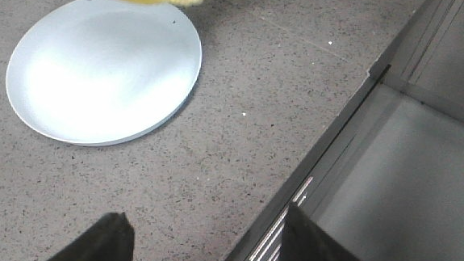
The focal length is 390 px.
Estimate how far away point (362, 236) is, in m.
1.142
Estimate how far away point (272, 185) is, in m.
0.320
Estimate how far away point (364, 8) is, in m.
0.409
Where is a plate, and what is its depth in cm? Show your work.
Pixel: (100, 73)
Endpoints: (8, 62), (195, 82)
Size in the image = √((195 - 8)² + (82 - 62)²) = 188 px
Real size ≈ 18.2 cm
Depth = focal length × real size / size in the image = 390 × 18.2 / 188 = 37.8 cm
